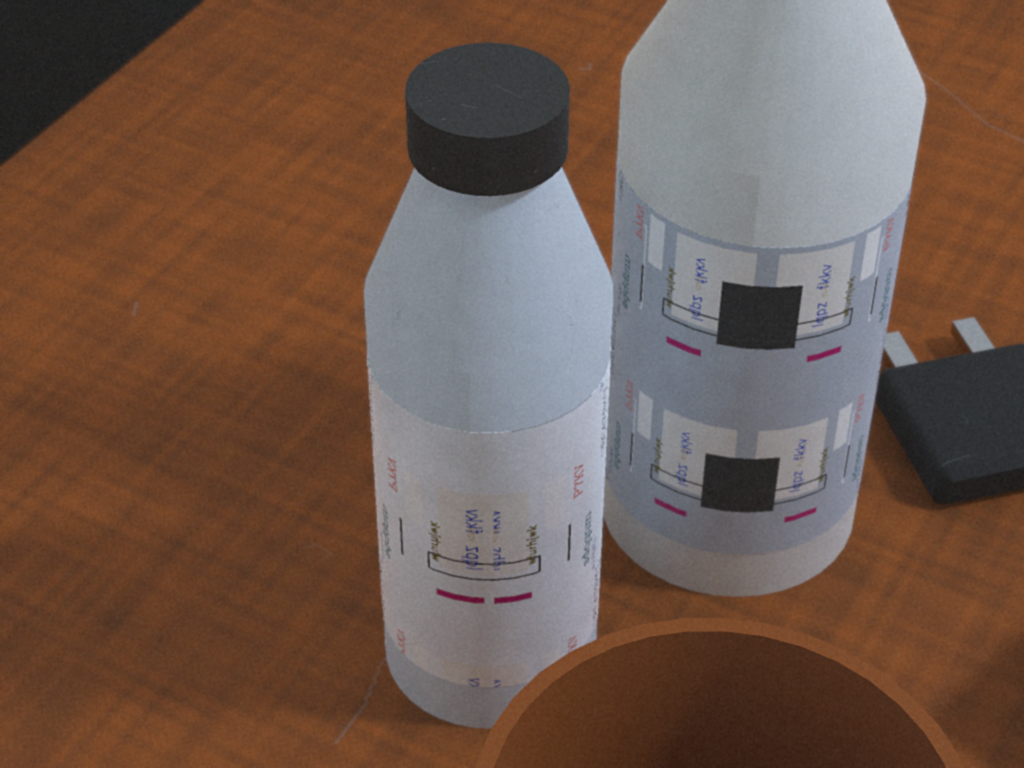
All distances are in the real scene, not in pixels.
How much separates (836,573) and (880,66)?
0.463 feet

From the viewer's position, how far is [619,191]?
43.7 centimetres

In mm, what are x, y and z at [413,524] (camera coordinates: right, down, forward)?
(-20, 29, 421)

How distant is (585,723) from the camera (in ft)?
1.163

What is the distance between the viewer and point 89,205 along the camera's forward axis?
597 millimetres

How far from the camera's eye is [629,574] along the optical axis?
49.3 centimetres

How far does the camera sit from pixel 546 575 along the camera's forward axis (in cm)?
42.8

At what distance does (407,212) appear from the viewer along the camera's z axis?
383 millimetres

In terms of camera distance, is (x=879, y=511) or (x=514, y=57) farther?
(x=879, y=511)

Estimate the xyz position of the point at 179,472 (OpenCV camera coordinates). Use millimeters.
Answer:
(-85, 23, 517)

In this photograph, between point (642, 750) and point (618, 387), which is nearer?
point (642, 750)

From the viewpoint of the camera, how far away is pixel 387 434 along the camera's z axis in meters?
0.410

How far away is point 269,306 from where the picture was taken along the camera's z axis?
0.565 meters

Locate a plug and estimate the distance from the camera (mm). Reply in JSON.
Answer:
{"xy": [958, 414], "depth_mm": 515}

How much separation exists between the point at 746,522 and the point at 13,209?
0.823 feet

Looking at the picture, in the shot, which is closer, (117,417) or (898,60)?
(898,60)

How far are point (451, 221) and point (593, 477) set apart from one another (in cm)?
7.4

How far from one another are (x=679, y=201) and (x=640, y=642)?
10.5cm
